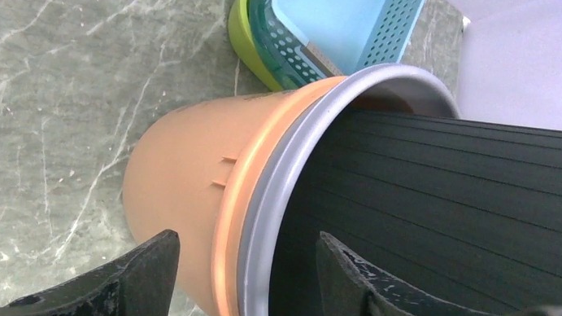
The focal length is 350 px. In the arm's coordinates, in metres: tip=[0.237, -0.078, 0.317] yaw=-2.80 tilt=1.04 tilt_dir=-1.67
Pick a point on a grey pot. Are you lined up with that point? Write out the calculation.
Grey pot: at (275, 219)
Spot straight below the gripper: (98, 210)
Gap right in the image ≈ 0.025 m
Gap up in the image ≈ 0.007 m (as if seen from straight overhead; perspective puts the point's pixel below the landing spot)
Image right, in the arm's axes = (cos(yaw), sin(yaw)) = (cos(-2.80), sin(-2.80)) = (-0.942, -0.335)
Image up, in the arm's axes = (-sin(yaw), cos(yaw)) = (0.335, -0.942)
Move = gap right × image right + gap up × image up = 0.025 × (-0.942, -0.335) + 0.007 × (0.335, -0.942) = (-0.021, -0.015) m
Target = tip + move = (0.237, -0.078) + (-0.021, -0.015) = (0.216, -0.093) m
Distance to move = √((-0.021)² + (-0.015)²) = 0.026 m
Lined up (within 0.02 m)? 0.026 ≥ 0.02, so no
